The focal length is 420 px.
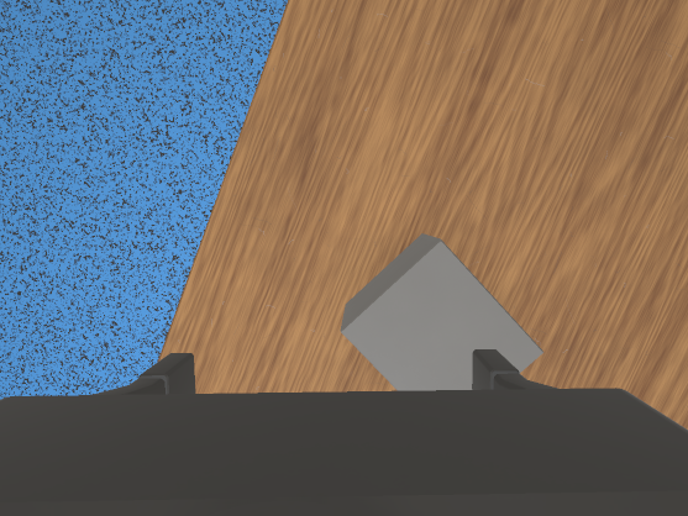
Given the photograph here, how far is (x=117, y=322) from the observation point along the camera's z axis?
1215mm

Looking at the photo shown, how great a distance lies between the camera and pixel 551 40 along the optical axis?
31.8 cm

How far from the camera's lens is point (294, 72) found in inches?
12.99

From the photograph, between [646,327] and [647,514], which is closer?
[647,514]

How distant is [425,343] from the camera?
262 mm

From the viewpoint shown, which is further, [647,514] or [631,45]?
[631,45]

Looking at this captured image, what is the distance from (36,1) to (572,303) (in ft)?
4.775

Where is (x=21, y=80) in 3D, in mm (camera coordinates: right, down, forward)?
(-856, -472, 1158)

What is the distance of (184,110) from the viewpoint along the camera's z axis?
45.10 inches

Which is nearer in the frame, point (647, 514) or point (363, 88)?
point (647, 514)

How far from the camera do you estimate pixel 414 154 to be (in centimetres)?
33.2

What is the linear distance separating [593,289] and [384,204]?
7.37 inches

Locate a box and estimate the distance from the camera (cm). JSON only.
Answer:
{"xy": [431, 321], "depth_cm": 26.1}

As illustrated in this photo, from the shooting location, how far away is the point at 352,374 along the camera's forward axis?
1.157 feet

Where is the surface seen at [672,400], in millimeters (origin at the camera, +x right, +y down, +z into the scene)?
(281, 122, 342)

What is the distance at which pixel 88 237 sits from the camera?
1.194 metres

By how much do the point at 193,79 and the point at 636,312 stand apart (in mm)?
1152

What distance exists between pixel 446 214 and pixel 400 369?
0.448 feet
